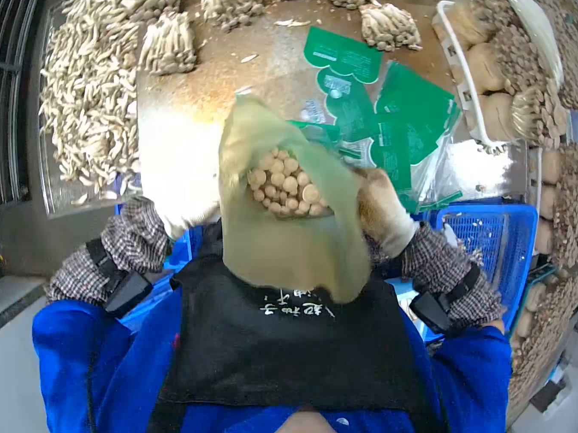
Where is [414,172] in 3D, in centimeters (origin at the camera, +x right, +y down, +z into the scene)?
(33.8, -11.4, 63.6)

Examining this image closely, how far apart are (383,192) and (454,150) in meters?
0.471

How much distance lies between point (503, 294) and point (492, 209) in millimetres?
405

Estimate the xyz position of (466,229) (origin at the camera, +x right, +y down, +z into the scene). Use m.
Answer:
(0.745, 0.058, 0.911)

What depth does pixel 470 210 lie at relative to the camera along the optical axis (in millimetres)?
865

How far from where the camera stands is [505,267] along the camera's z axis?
0.850 meters

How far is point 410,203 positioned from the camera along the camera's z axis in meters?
0.656

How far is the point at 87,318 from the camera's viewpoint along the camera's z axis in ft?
0.694

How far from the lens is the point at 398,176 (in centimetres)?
63.5

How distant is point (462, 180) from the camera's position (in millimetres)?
650

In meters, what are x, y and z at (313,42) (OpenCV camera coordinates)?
(0.070, -0.429, 0.545)

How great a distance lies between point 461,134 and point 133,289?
847 millimetres

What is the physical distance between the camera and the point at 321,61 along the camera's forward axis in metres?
0.557

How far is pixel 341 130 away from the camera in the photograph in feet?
1.935

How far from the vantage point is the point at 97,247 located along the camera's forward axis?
273mm
